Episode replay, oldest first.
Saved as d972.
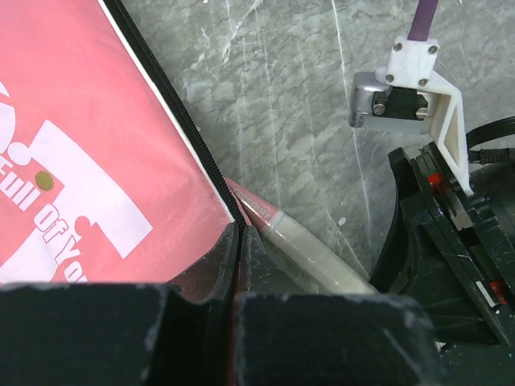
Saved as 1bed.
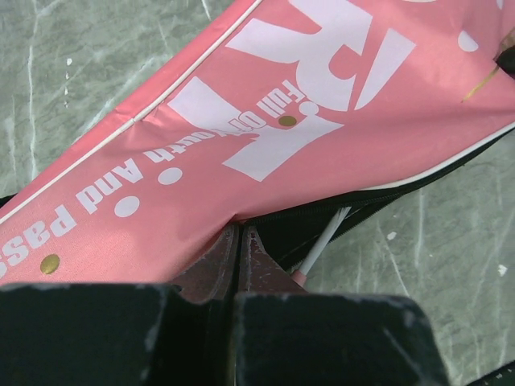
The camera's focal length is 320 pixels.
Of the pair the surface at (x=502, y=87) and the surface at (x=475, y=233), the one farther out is the surface at (x=475, y=233).
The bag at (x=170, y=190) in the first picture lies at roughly 8.8 inches from the camera.
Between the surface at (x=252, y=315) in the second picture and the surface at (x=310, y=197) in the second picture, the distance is 5.0 inches.
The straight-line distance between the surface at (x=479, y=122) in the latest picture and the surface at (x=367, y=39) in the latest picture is 3.6 inches.
